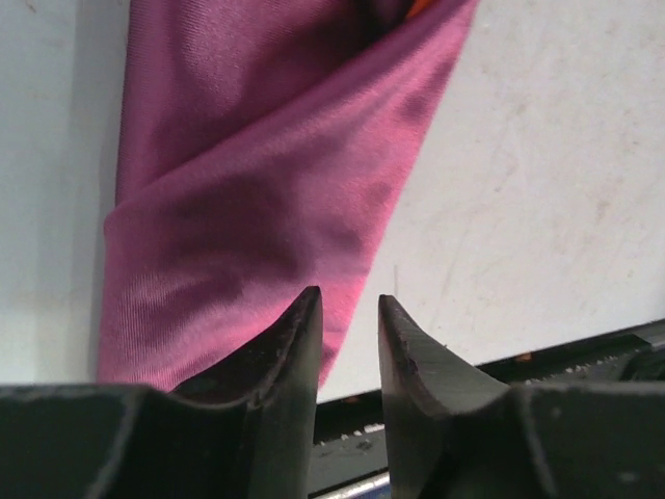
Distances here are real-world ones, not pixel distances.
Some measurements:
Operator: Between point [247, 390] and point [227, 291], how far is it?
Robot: 7.6 centimeters
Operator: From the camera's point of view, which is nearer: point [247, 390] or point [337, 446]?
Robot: Point [247, 390]
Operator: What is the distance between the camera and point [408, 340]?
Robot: 10.0 centimeters
